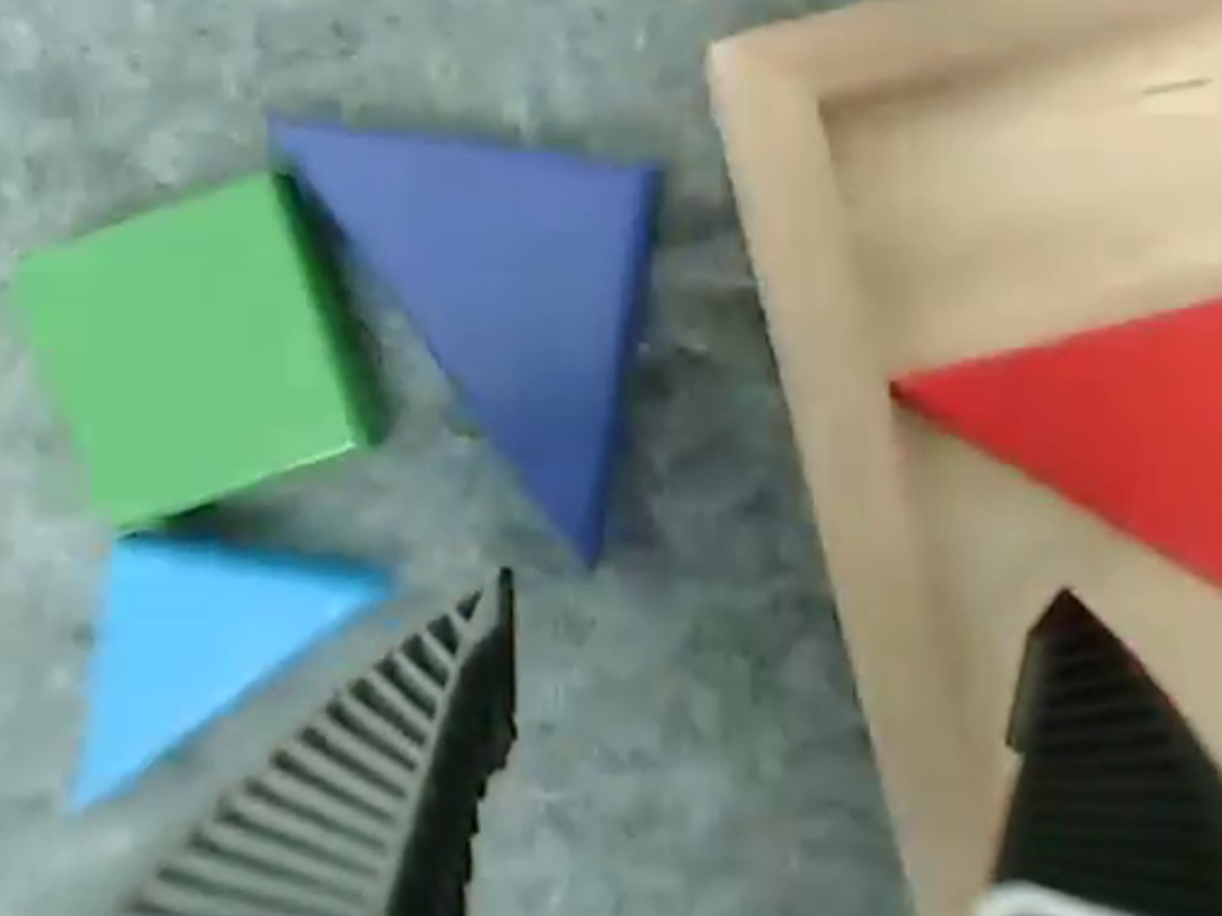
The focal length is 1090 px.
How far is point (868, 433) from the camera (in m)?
0.128
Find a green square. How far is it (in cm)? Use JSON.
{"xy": [185, 341], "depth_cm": 13.1}
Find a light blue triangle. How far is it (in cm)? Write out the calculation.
Position in the image: (185, 632)
Opposite edges: (119, 539), (235, 698)
Size in pixels = √((235 - 119)² + (698 - 539)²) = 197 px
Physical size ≈ 2.4 cm
Depth = focal length × physical size / size in pixels = 1090 × 2.4 / 197 = 13.3 cm
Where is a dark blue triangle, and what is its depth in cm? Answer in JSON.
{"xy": [506, 292], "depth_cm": 13.0}
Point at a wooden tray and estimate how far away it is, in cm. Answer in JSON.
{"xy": [795, 307], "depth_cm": 12.7}
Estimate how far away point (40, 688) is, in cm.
14.4
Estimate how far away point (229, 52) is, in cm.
14.0
